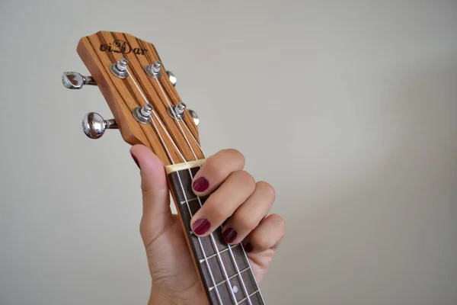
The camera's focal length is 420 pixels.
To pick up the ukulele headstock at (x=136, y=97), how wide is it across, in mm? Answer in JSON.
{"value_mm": 78}
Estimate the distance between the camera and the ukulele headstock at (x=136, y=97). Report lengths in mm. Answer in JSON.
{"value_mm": 326}
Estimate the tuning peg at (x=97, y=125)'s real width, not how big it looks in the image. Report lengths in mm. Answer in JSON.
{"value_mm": 17}
